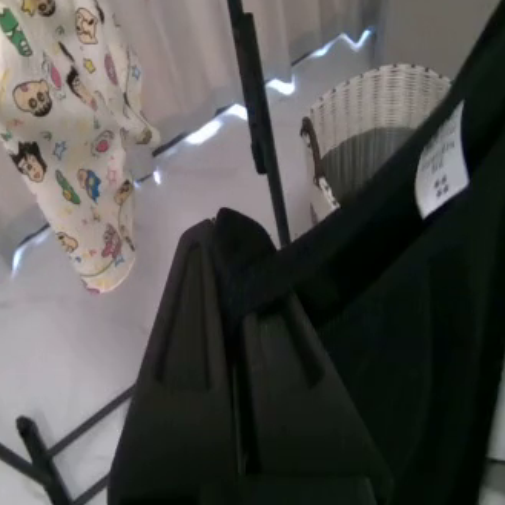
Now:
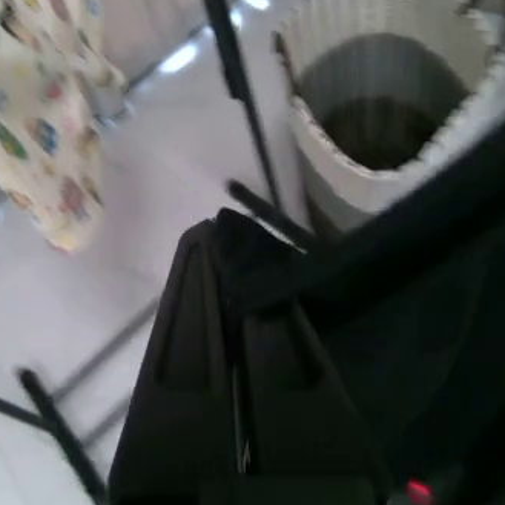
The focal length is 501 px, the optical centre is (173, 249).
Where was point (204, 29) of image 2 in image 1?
[231, 108]
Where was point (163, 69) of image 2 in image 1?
[189, 141]
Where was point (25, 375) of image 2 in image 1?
[24, 425]
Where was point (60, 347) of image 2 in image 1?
[63, 399]
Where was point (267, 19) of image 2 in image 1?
[294, 103]
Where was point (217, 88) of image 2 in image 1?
[242, 161]
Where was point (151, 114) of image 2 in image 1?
[175, 179]
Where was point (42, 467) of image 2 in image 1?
out of view
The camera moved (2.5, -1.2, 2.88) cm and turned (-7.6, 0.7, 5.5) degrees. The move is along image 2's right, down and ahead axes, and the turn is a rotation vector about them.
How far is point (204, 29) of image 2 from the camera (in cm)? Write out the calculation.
In image 1: (231, 108)
Lens distortion: small
Corrected for the turn = (231, 108) rotated by (7.6, -0.7, -5.5) degrees = (210, 28)
Parallax in x = 210 - 204 = 6 px, too small to triangulate
Depth by eye ≈ 166.0 cm
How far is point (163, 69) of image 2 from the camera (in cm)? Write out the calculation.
In image 1: (189, 141)
Lens distortion: small
Corrected for the turn = (189, 141) rotated by (7.6, -0.7, -5.5) degrees = (169, 68)
Parallax in x = 169 - 163 = 6 px, too small to triangulate
Depth by eye ≈ 162.7 cm
